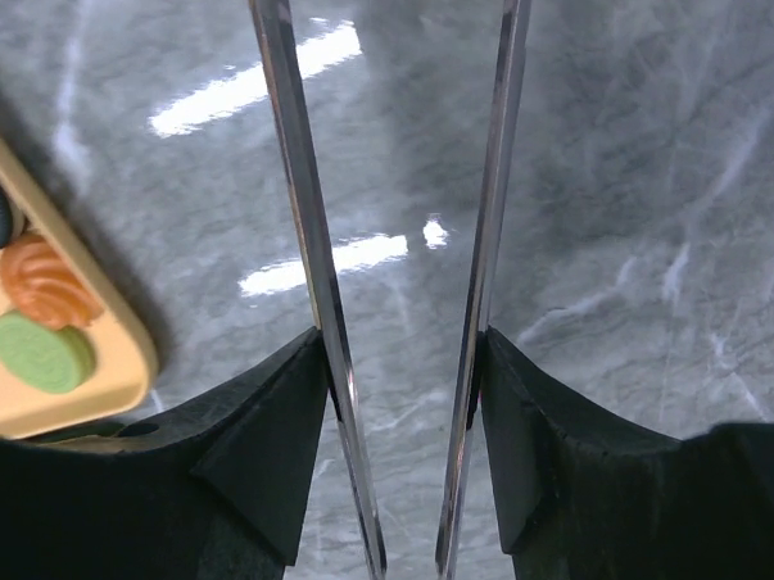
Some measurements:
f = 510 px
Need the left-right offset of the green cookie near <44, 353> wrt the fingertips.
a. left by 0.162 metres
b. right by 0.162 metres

a

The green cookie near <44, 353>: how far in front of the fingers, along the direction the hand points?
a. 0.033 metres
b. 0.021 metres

a

